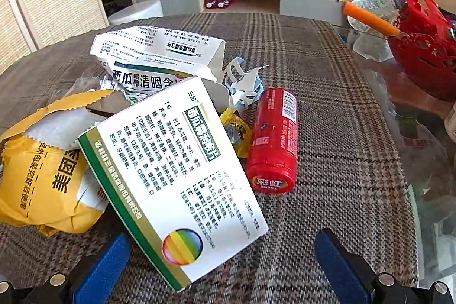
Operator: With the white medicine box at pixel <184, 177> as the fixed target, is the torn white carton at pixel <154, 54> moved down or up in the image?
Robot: down
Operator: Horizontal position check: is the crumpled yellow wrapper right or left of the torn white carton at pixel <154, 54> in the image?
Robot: left
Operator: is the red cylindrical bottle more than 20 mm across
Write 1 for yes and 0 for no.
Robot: 1
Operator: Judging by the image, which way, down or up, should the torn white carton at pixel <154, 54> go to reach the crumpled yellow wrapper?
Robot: down
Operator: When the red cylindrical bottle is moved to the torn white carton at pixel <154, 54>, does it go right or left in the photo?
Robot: left
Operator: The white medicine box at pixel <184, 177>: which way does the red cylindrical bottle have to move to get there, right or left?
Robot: left
